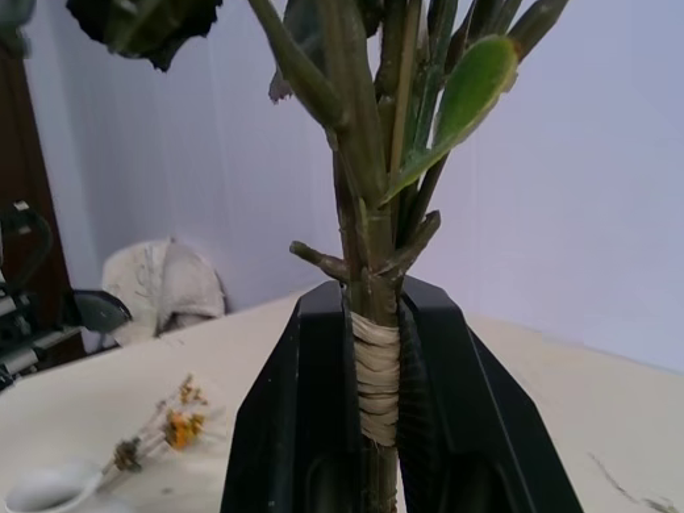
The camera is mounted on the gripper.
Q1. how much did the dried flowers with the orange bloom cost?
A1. can't tell from the photo

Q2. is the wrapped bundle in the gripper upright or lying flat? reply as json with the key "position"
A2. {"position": "upright"}

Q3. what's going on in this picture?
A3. a black gripper is at a bundle of green stems bound with pale cord, with a light-colored table behind it holding a dried sprig with an orange bloom and a white round-mouthed object.

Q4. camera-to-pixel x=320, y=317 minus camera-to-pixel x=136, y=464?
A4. -397 mm.

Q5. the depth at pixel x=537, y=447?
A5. 61 mm.

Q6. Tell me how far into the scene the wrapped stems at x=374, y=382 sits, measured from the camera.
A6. 80 mm.

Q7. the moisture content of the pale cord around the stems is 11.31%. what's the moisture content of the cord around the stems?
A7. the cord's moisture content is 11.31%.

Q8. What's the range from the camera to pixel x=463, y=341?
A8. 70 mm.

